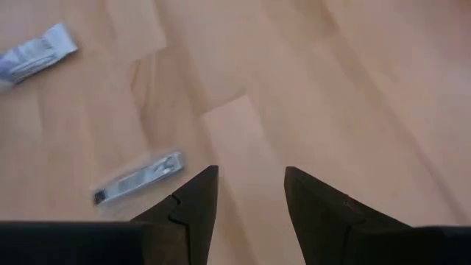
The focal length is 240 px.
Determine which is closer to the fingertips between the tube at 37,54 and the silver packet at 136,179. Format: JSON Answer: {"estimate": "silver packet"}
